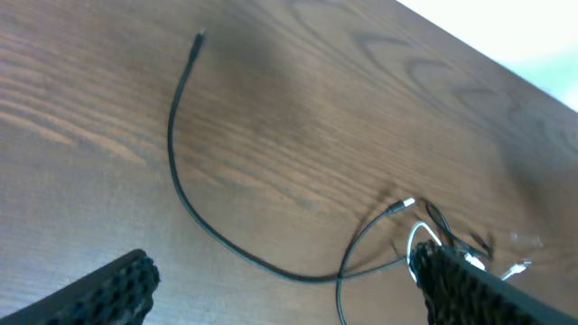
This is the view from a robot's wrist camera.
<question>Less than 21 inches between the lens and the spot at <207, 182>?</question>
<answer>yes</answer>
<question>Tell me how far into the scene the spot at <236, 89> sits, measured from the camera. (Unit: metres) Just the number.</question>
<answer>0.330</answer>
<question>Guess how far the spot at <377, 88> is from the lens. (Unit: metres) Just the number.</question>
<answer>0.414</answer>
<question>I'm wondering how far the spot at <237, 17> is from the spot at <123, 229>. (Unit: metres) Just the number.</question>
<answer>0.262</answer>
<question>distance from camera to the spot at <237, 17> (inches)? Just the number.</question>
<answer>13.6</answer>
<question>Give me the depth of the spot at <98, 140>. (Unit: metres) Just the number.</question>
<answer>0.269</answer>
